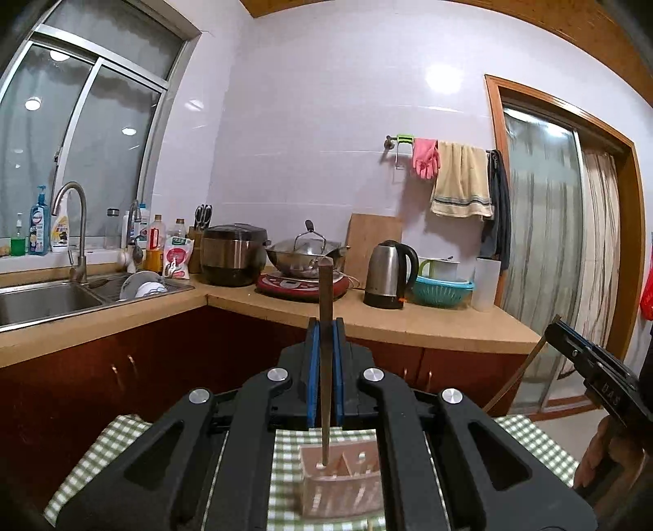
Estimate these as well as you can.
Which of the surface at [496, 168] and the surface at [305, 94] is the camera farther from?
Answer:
The surface at [305, 94]
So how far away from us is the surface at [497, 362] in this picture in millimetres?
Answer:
572 millimeters
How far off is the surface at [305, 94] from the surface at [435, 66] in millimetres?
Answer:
809 millimeters
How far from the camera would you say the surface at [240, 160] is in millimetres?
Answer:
1393 millimeters
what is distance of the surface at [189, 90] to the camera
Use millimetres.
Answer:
1087 millimeters
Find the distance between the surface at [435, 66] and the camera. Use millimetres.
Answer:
1029 millimeters
